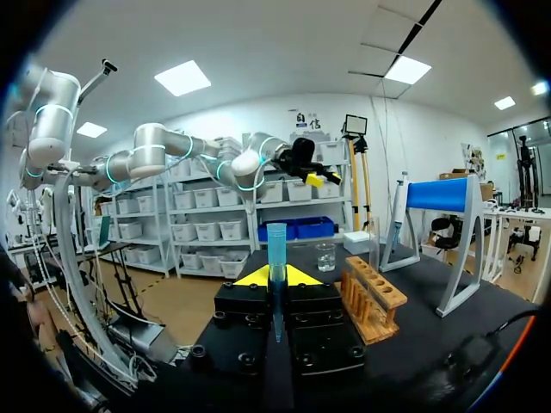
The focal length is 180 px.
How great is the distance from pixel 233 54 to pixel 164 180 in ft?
6.062

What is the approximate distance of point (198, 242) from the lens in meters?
2.087

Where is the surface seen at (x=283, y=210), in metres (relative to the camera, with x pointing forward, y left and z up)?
(2.569, -0.061, -0.134)

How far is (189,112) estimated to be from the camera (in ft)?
8.695

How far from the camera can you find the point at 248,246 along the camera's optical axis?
7.506 ft

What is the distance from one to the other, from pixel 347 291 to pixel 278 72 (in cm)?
251.3

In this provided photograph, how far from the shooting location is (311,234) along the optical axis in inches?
76.65

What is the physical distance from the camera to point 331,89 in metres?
2.385

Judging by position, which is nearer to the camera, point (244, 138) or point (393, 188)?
point (244, 138)

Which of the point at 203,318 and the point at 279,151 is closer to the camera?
the point at 279,151

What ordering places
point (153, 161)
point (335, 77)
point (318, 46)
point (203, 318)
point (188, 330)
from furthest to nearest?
1. point (335, 77)
2. point (318, 46)
3. point (203, 318)
4. point (188, 330)
5. point (153, 161)

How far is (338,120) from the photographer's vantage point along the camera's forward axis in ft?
8.229

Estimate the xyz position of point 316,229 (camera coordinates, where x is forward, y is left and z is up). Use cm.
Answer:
(193.5, -40.3, -30.9)

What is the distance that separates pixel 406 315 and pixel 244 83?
2799 mm

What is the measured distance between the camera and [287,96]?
100.26 inches

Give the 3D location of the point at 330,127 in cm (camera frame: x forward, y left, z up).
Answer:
(251.6, -76.6, 110.3)

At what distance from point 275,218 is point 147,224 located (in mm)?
2353

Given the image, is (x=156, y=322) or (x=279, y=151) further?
(x=156, y=322)

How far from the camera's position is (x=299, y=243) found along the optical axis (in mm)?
2219

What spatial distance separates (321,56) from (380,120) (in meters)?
1.490

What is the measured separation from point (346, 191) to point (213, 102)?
248.9 centimetres

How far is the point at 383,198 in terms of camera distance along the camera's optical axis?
247.2 centimetres

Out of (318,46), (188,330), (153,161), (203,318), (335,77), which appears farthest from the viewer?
(335,77)
